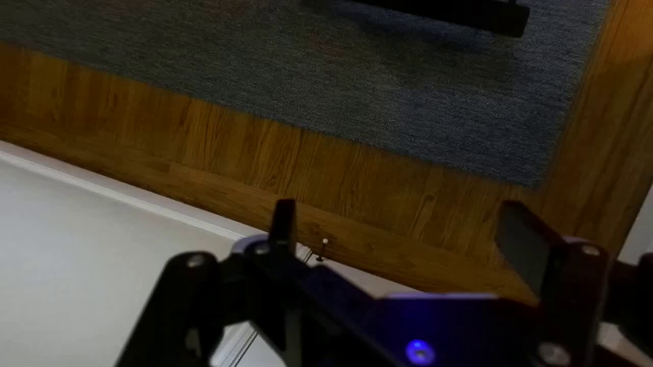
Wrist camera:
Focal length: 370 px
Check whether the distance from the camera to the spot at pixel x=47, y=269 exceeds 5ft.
No
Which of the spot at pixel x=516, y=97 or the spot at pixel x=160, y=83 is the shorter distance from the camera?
spot at pixel x=516, y=97
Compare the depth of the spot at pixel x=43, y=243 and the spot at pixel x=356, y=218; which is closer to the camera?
spot at pixel x=43, y=243
